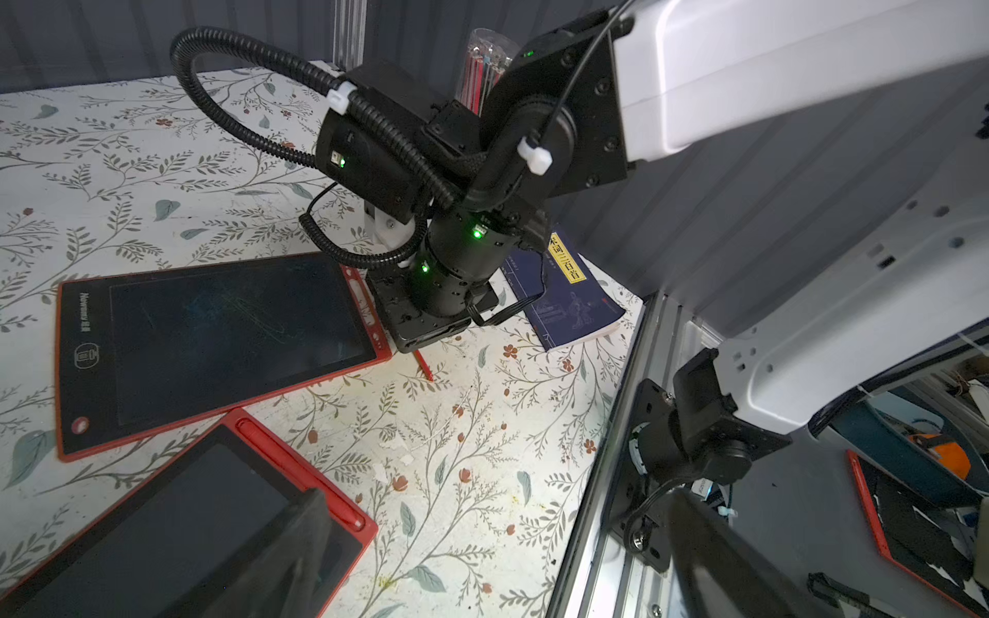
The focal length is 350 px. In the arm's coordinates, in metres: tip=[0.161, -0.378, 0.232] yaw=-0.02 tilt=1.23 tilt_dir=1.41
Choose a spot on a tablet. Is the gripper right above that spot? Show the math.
Tablet: at (214, 343)
Going straight down, the gripper lands at: (386, 589)
Error right in the picture ~ -0.175 m
Error up in the picture ~ 0.152 m
Picture right, in the arm's axes = (cos(yaw), sin(yaw)) = (cos(-0.02), sin(-0.02)) = (1.000, -0.020)
Picture up, in the arm's axes = (-sin(yaw), cos(yaw)) = (0.020, 1.000)
Move = error right * picture right + error up * picture up = -0.175 * (1.000, -0.020) + 0.152 * (0.020, 1.000) = (-0.172, 0.155) m
Goal = tip + move = (0.161, -0.378) + (-0.172, 0.155) = (-0.011, -0.223) m
Distance to move = sqrt((-0.172)**2 + 0.155**2) = 0.232 m
Lined up (within 0.02 m)? 0.232 >= 0.02, so no
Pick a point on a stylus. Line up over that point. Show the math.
Stylus: at (423, 366)
Going straight down, the gripper lands at: (386, 589)
Error right in the picture ~ 0.002 m
Error up in the picture ~ 0.169 m
Picture right, in the arm's axes = (cos(yaw), sin(yaw)) = (cos(-0.02), sin(-0.02)) = (1.000, -0.020)
Picture up, in the arm's axes = (-sin(yaw), cos(yaw)) = (0.020, 1.000)
Move = error right * picture right + error up * picture up = 0.002 * (1.000, -0.020) + 0.169 * (0.020, 1.000) = (0.005, 0.169) m
Goal = tip + move = (0.161, -0.378) + (0.005, 0.169) = (0.166, -0.209) m
Distance to move = sqrt(0.005**2 + 0.169**2) = 0.169 m
Already lined up (within 0.02 m)? 0.169 >= 0.02, so no
